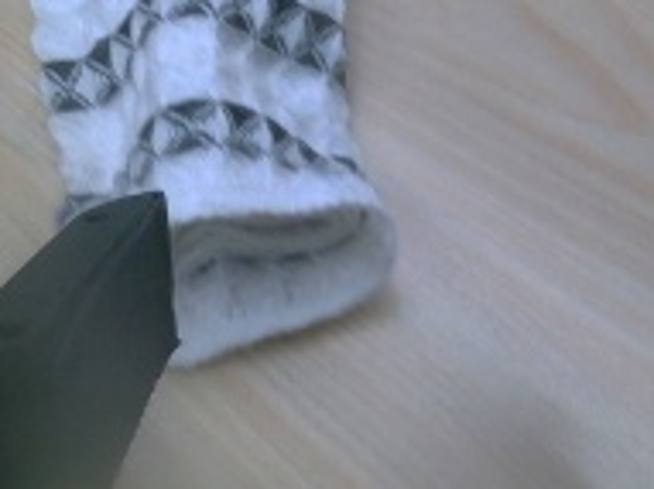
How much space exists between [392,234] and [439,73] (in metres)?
0.053

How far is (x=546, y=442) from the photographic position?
14.5 cm

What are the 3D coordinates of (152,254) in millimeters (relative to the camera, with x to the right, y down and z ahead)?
(-21, 1, 92)

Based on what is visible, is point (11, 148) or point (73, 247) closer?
point (73, 247)

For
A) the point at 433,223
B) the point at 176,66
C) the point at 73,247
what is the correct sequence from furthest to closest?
the point at 433,223 → the point at 176,66 → the point at 73,247

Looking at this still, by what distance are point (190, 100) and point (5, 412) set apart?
0.080 metres

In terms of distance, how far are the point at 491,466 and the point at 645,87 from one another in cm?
9.7

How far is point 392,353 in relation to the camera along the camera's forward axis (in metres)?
0.155

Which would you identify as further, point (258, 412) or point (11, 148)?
point (11, 148)

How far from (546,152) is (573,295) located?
3.5 centimetres

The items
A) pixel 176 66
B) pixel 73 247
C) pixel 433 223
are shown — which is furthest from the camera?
pixel 433 223

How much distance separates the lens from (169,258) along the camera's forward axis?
0.098 m

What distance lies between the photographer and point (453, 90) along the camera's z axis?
0.585 feet

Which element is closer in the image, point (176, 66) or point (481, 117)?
point (176, 66)

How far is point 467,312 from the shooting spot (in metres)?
0.157

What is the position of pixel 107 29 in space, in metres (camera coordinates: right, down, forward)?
(-0.048, -0.048, 0.165)

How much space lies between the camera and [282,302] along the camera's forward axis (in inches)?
6.13

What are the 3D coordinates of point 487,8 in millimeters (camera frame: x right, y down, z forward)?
(42, -61, 187)

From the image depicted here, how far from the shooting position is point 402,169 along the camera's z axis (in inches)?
6.75

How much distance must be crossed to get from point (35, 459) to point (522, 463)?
10.1cm

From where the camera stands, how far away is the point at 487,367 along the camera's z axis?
15.2 cm

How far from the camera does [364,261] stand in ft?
0.505

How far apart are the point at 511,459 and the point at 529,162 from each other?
0.066m
